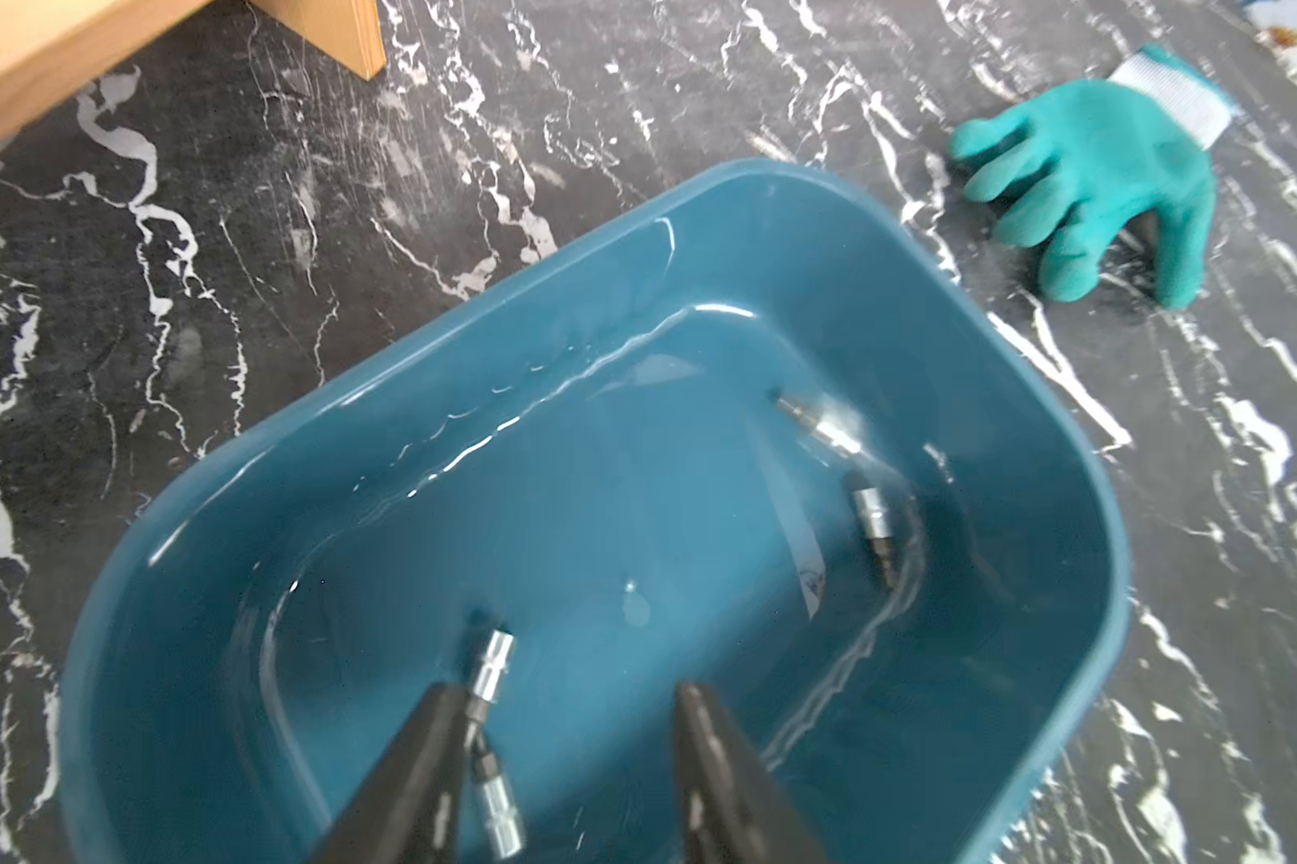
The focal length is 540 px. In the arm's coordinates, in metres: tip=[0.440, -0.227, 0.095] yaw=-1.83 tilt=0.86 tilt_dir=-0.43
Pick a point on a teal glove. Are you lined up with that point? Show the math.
Teal glove: pixel (1086, 151)
Spot straight below the gripper: (527, 676)
Gap right in the image ≈ 0.288 m
Gap up in the image ≈ 0.232 m
Image right, in the arm's axes = (cos(yaw), sin(yaw)) = (cos(-1.83), sin(-1.83)) = (-0.256, -0.967)
Image up, in the arm's axes = (-sin(yaw), cos(yaw)) = (0.967, -0.256)
Move = gap right · image right + gap up · image up = 0.288 · (-0.256, -0.967) + 0.232 · (0.967, -0.256) = (0.151, -0.338) m
Goal = tip + move = (0.440, -0.227) + (0.151, -0.338) = (0.591, -0.565) m
Distance to move = √(0.151² + (-0.338)²) = 0.370 m
Lined up (within 0.02 m)? 0.370 ≥ 0.02, so no
